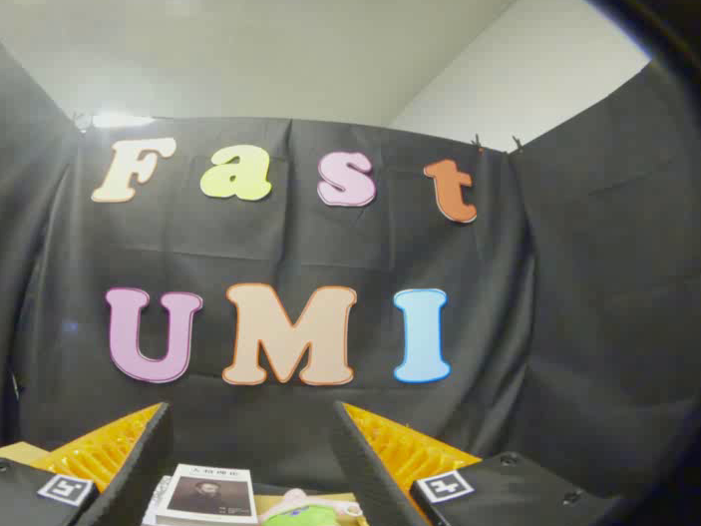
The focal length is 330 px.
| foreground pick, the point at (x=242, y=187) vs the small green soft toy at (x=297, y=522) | The small green soft toy at (x=297, y=522). |
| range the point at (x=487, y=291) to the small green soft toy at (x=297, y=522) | 91.9 centimetres. |
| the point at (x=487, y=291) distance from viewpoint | 103.2 centimetres. |
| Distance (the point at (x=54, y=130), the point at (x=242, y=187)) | 90.9 centimetres. |
